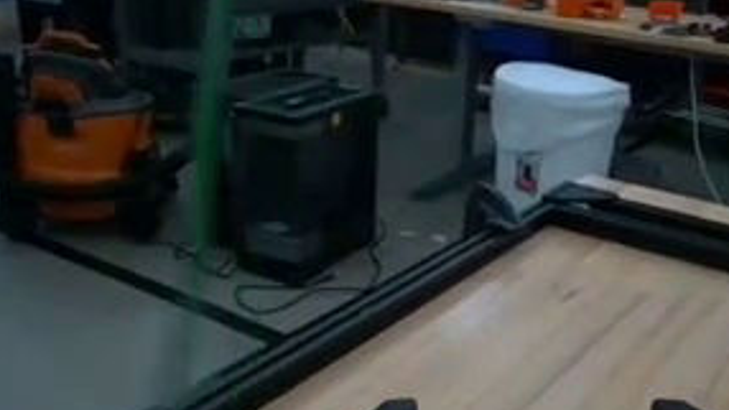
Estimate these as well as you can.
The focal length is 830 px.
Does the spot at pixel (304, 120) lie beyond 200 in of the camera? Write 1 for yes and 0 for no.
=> 0
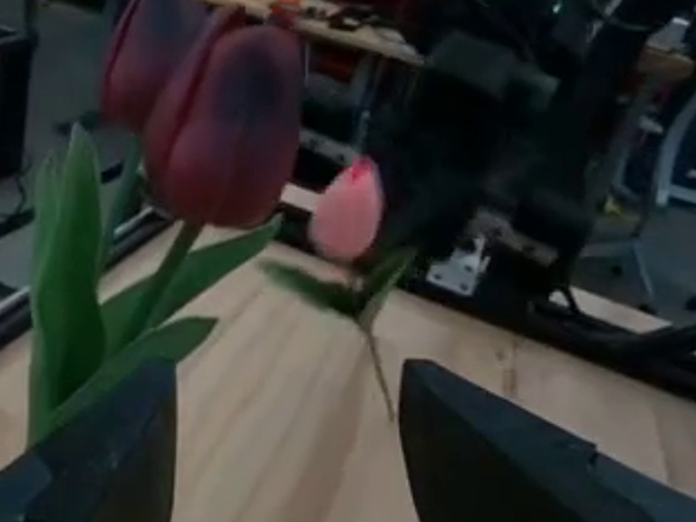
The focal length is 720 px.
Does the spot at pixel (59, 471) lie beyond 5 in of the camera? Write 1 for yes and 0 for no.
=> 0
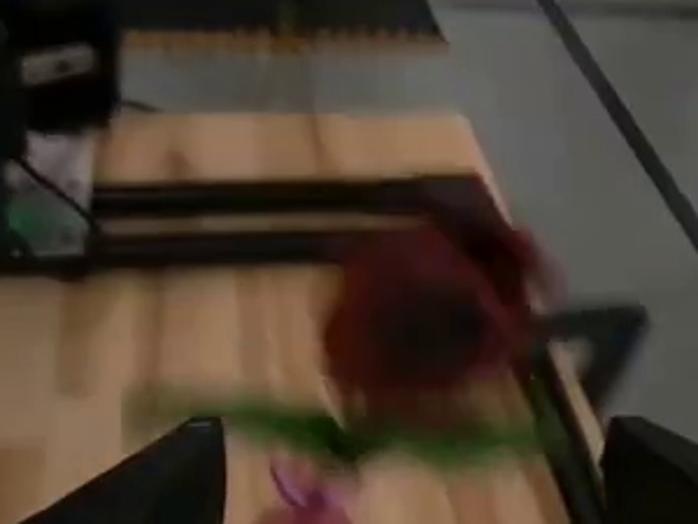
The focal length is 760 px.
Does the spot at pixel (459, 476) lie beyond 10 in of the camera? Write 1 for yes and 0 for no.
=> 1
